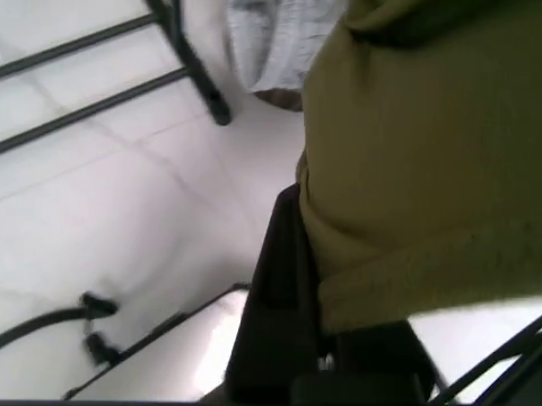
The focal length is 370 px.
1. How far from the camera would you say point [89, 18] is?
779 mm
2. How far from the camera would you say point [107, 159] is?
724 mm
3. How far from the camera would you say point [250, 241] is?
744 mm
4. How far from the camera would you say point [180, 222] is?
726 mm
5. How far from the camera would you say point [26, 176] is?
691 mm
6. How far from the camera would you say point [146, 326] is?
670 mm
